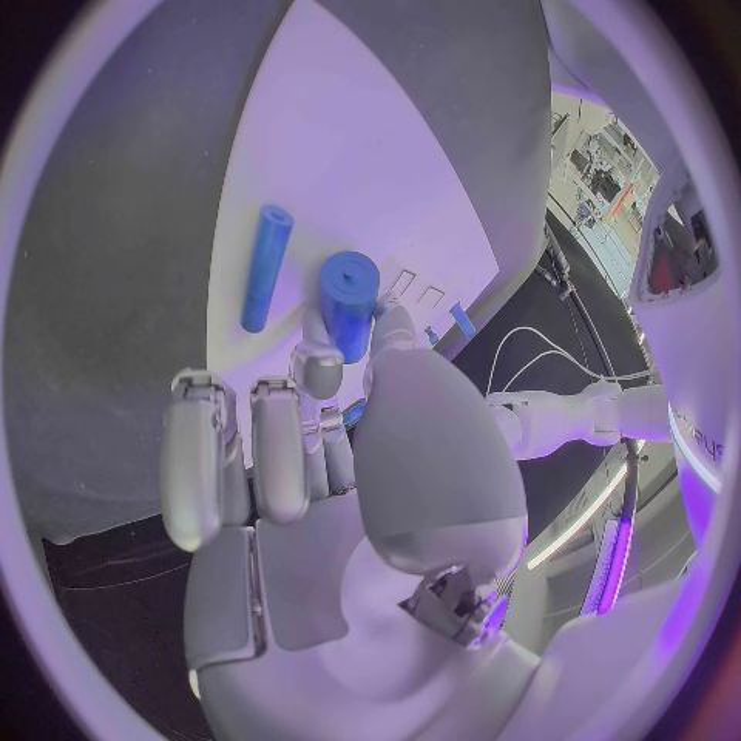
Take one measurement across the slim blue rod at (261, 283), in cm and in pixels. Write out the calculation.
True size ≈ 5.0 cm
Edges: (251, 332), (279, 207)
Size in the image = √((279 - 251)² + (332 - 207)²) = 128 px
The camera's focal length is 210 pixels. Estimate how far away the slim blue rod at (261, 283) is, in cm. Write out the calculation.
Depth = focal length × true size / size in the image = 210 × 5.0 / 128 = 8.2 cm
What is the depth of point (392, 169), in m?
0.089
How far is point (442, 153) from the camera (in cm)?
9.4
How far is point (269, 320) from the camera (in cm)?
11.8
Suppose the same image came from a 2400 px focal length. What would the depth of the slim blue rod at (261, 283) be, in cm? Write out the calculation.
Depth = focal length × true size / size in the image = 2400 × 5.0 / 128 = 93.8 cm
